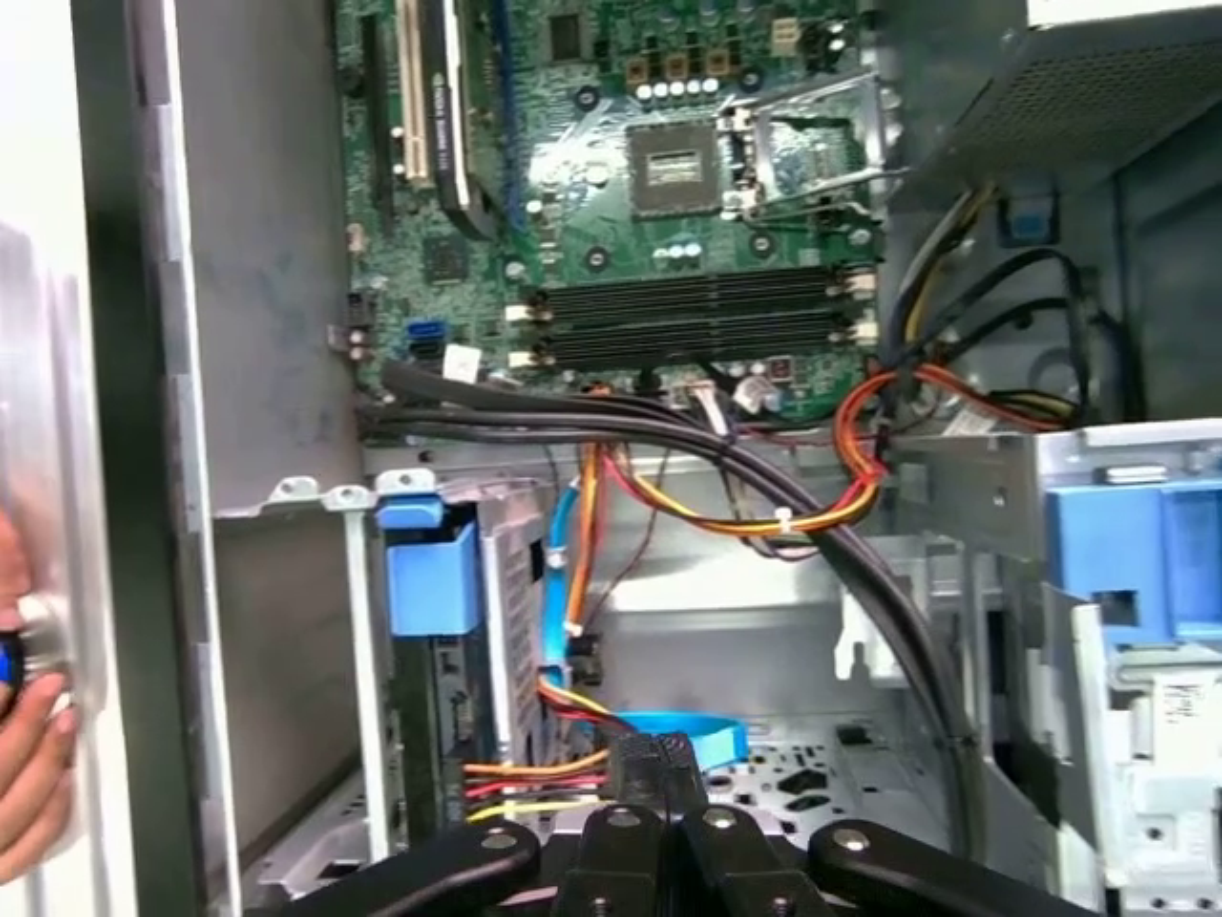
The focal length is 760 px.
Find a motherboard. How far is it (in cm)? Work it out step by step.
Location: (608, 191)
Edges: (348, 211), (871, 211)
Apparent size = 871 - 348 = 523 px
Physical size: about 24.3 cm
Depth = focal length * physical size / apparent size = 760 * 24.3 / 523 = 35.3 cm
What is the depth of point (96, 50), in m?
0.205
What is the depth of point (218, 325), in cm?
26.4
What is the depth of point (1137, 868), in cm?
19.5
